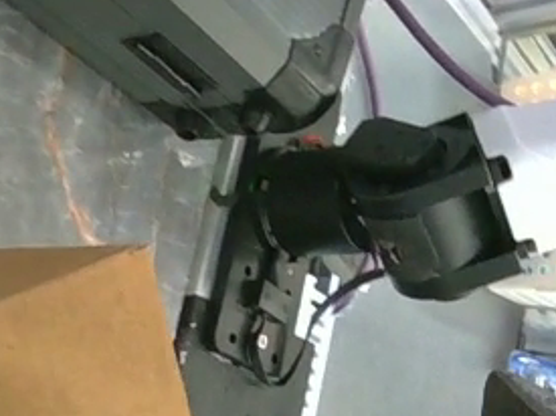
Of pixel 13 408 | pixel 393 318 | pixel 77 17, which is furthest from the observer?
pixel 393 318

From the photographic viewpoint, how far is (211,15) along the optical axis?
36.4 centimetres

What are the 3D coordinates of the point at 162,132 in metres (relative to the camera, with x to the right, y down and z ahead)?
(-0.062, -0.040, 0.467)

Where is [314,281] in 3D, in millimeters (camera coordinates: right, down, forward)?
(23, 48, 563)

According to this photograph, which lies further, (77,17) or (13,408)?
(77,17)

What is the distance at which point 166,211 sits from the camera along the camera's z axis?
465mm

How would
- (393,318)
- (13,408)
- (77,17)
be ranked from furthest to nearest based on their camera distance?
(393,318)
(77,17)
(13,408)

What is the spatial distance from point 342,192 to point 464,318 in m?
0.301

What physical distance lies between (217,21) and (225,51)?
1.5cm

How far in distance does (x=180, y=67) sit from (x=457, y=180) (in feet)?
0.455

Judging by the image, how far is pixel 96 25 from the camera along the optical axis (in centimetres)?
38.6

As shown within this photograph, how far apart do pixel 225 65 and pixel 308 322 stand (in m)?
0.218

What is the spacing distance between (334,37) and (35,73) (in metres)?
0.140

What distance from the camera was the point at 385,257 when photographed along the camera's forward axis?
447mm

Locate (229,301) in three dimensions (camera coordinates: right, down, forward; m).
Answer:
(-0.028, 0.053, 0.485)

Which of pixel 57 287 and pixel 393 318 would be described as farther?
pixel 393 318

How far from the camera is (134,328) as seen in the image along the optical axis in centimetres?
18.4

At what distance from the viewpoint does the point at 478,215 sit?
1.405 feet

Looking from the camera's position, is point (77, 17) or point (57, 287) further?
point (77, 17)

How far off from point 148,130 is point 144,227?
0.051 metres

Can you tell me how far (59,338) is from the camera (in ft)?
0.552

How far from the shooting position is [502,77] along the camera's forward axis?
0.809 metres

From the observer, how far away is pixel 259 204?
0.504 m
